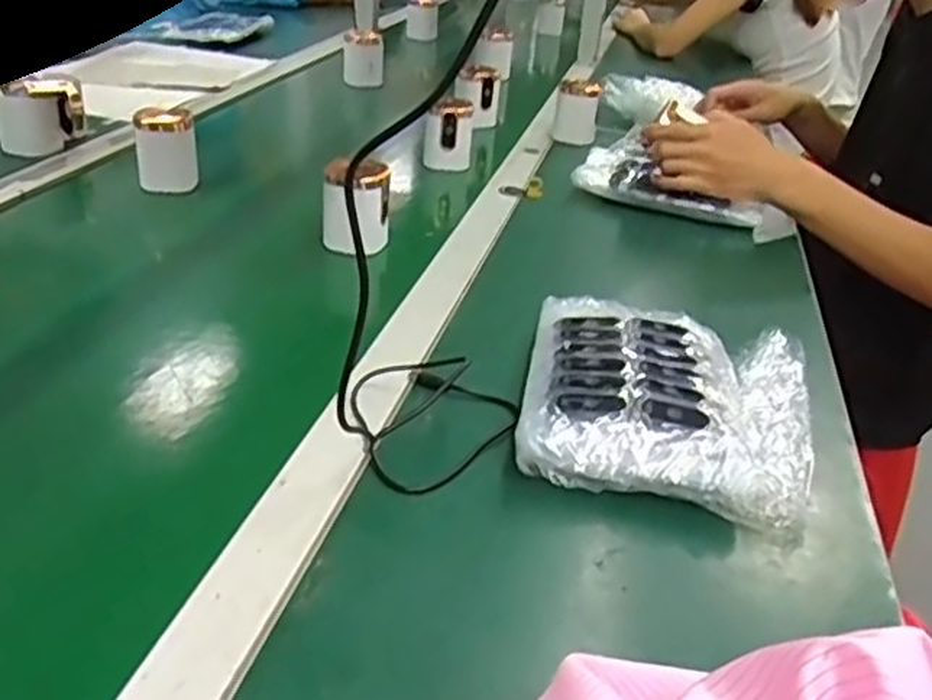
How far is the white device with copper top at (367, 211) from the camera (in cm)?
75.7
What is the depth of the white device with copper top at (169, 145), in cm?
86.5
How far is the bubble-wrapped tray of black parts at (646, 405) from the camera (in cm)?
55.5
